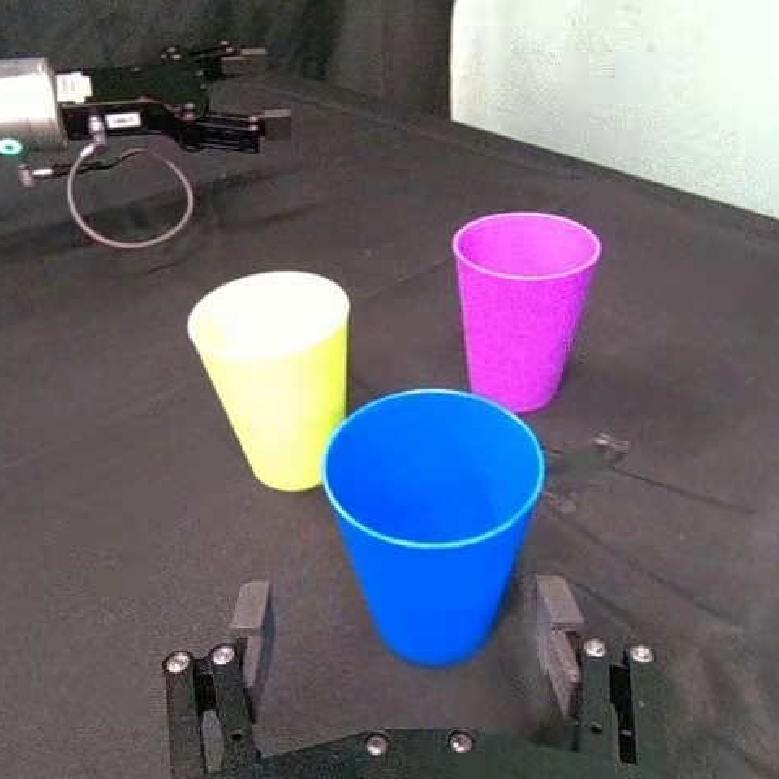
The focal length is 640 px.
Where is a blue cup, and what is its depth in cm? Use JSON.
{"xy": [432, 471], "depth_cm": 23.3}
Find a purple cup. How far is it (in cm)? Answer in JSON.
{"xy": [534, 252], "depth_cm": 31.4}
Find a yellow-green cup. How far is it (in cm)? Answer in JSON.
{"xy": [266, 331], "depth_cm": 28.1}
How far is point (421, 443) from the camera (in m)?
0.227
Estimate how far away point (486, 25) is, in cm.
91.7
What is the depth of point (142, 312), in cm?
42.1
